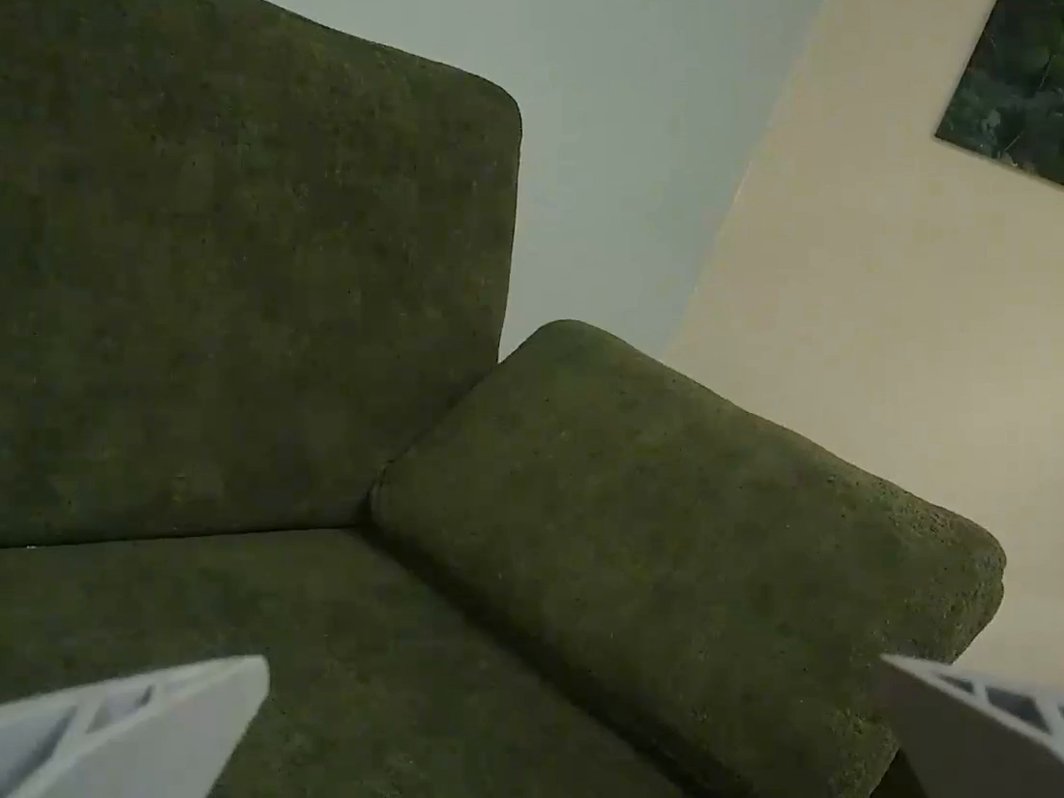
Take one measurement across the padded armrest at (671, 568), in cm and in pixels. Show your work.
Actual size ≈ 27.5 cm
Opposite edges: (583, 701), (769, 422)
Size in pixels = sqrt((769 - 583)^2 + (701 - 422)^2) = 335 px
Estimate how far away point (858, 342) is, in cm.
171.5
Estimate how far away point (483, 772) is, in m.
0.616
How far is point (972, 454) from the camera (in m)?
1.586
